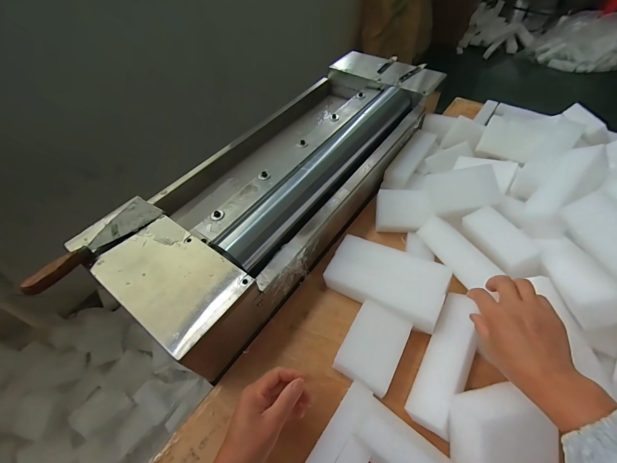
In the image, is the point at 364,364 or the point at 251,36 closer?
the point at 364,364

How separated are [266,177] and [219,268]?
21.8cm

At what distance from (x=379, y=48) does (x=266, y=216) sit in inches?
76.49

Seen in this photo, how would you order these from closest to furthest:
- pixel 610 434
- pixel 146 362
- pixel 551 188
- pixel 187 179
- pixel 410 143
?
1. pixel 610 434
2. pixel 551 188
3. pixel 187 179
4. pixel 410 143
5. pixel 146 362

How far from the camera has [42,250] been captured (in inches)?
29.28

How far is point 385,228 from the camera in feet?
1.887

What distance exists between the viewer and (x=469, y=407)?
334 mm

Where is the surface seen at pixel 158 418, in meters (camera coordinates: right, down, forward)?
(-0.426, 0.529, 0.782)

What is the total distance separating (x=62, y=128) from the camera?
0.637m

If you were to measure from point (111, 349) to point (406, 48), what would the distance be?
245.3cm

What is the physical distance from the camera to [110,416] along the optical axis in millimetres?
765

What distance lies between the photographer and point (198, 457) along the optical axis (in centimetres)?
38.2

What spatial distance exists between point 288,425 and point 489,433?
0.815ft

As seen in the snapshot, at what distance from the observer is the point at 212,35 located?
123.3cm

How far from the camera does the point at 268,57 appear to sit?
1477mm

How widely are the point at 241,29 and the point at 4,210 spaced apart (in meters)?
1.263

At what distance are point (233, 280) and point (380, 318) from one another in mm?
234

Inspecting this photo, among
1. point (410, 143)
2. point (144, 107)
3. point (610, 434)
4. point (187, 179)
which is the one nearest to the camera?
point (610, 434)

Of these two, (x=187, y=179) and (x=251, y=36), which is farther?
(x=251, y=36)

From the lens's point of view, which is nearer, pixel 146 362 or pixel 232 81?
pixel 146 362

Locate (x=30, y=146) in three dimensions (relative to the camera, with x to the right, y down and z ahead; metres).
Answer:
(-0.533, -0.163, 0.529)

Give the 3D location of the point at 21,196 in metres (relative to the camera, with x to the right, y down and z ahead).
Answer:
(-0.591, -0.073, 0.568)

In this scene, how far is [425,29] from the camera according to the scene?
2097 mm
